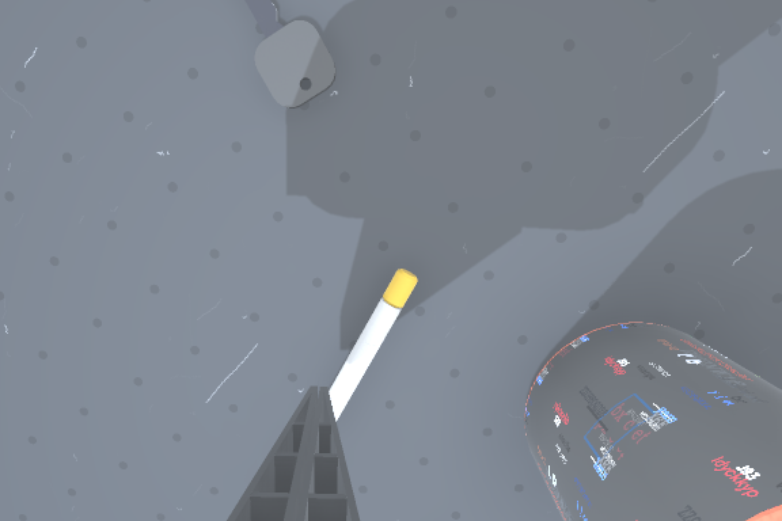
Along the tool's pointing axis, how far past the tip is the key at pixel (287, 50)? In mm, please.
33 millimetres more.
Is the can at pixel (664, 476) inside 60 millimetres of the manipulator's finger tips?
no
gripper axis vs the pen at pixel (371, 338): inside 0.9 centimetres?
no
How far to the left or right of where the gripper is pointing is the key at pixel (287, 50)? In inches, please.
For the key at pixel (287, 50): 0.4 inches left.
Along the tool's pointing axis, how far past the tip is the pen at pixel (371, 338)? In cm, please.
2.6 centimetres along the approach axis.
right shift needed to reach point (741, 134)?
yes
